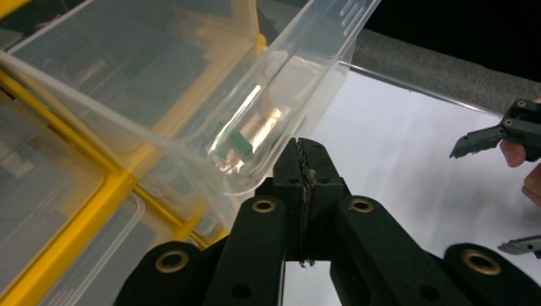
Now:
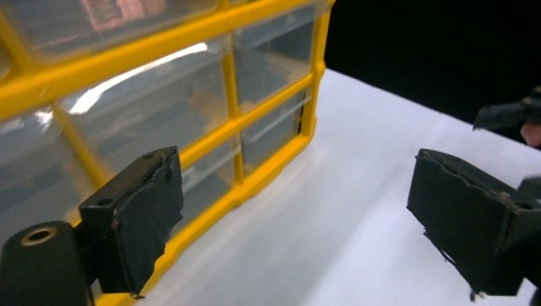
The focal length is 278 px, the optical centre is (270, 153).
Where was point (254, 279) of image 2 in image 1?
out of view
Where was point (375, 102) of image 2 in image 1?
[340, 90]
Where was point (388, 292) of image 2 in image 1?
out of view
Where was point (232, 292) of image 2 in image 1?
out of view
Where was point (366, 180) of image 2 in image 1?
hidden
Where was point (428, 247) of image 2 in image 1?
hidden
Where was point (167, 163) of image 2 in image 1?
on the gripper
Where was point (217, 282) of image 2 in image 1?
out of view
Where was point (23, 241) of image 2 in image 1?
on the gripper
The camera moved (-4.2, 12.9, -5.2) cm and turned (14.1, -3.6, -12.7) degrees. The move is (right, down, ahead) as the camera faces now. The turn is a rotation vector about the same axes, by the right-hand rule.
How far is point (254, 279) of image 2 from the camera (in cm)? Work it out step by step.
Same point in image 1: out of view, so can't triangulate
Depth ≈ 27.5 cm
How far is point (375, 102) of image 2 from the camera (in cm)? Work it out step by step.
Same point in image 1: (340, 90)
Lens distortion: small
Corrected for the turn = (340, 90) rotated by (-14.1, 3.6, 12.7) degrees = (362, 177)
Shift in y = 177 − 102 = 75 px
Pixels from centre = 177 − 153 = 24 px
Depth = (focal length × move down − pixels from centre × move ahead) / shift = (278 × 12.9 − 24 × (-5.2)) / 75 = (3586.2 − (-124.8)) / 75 = 3711 / 75 = 49.5 cm
